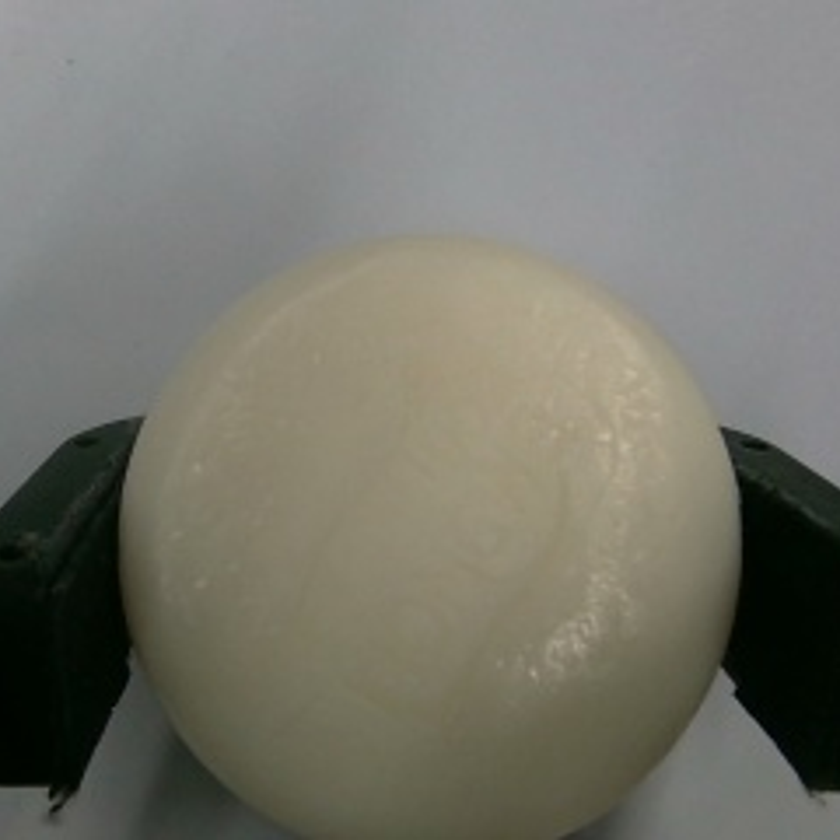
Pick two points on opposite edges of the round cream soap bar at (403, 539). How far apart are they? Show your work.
Real size ≈ 5.9 cm
Endpoints: (124, 539), (736, 539)
Apparent size = 736 − 124 = 612 px
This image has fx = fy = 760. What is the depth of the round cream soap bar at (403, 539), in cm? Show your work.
Depth = focal length × real size ÷ apparent size = 760 × 5.9 ÷ 612 = 7.3 cm
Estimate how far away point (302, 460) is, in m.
0.07
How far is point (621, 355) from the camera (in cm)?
7.4
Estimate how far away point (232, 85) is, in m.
0.12
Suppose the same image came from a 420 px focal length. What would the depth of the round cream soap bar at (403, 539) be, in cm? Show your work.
Depth = focal length × real size ÷ apparent size = 420 × 5.9 ÷ 612 = 4.0 cm
